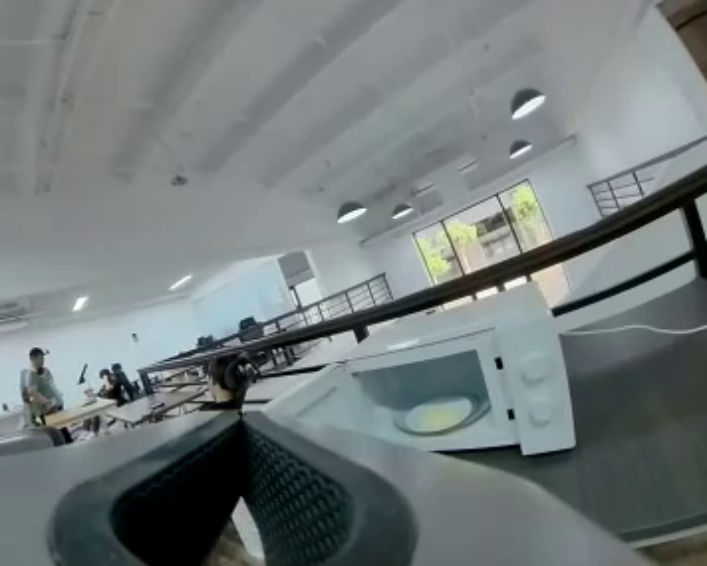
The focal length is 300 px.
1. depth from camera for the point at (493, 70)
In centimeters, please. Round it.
468 centimeters.
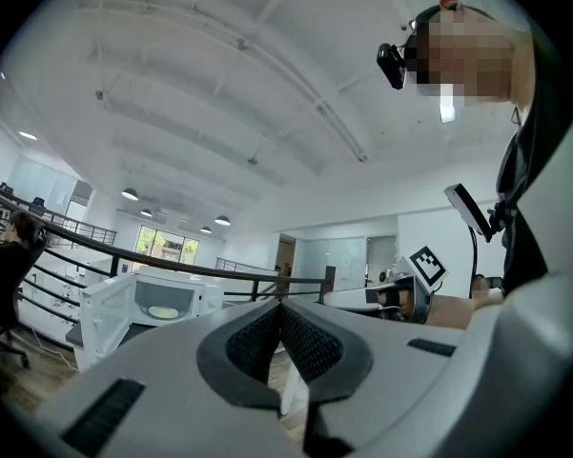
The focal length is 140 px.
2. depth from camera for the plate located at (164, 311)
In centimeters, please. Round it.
56 centimeters.
